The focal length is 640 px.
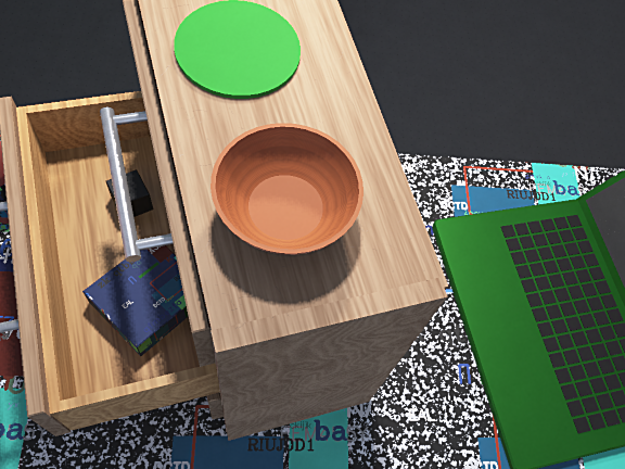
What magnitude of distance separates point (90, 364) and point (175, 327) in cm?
7.8

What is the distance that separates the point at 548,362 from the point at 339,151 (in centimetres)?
43.5

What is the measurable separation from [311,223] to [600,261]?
0.51 metres

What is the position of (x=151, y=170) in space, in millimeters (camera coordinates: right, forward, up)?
(-165, 667, 65)

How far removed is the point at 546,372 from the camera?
71.2 cm

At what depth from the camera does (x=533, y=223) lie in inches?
31.63

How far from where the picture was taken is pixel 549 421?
686 mm

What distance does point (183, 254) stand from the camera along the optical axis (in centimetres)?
43.6

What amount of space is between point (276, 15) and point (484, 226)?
16.00 inches

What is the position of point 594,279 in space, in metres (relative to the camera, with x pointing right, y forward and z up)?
(0.351, 0.774, -0.056)

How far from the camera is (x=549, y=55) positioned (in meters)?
1.95

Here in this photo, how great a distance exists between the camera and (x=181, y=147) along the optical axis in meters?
0.46

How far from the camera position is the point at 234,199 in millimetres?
428

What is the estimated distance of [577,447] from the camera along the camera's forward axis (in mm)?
675

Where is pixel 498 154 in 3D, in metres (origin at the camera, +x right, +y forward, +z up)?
(0.519, 1.756, 0.223)

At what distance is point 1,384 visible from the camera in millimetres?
667
